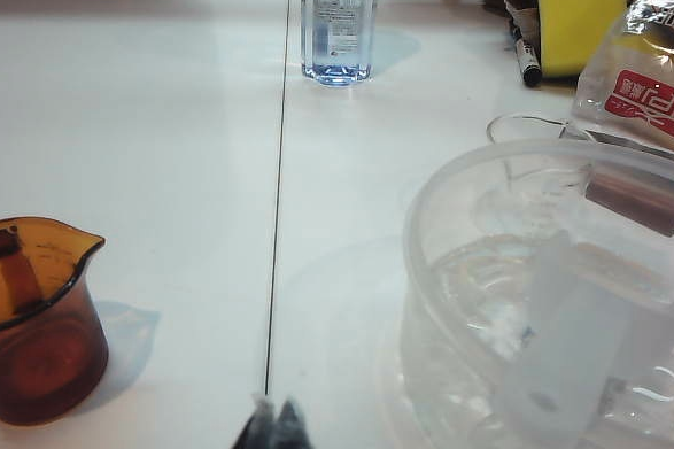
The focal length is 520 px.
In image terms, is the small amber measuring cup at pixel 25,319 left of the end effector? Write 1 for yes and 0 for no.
1
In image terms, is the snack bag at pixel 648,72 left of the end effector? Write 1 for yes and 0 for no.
0
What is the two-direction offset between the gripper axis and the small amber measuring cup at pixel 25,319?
left 89 millimetres, down 37 millimetres
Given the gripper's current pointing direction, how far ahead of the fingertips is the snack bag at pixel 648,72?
about 271 millimetres
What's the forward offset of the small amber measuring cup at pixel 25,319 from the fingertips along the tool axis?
about 61 millimetres
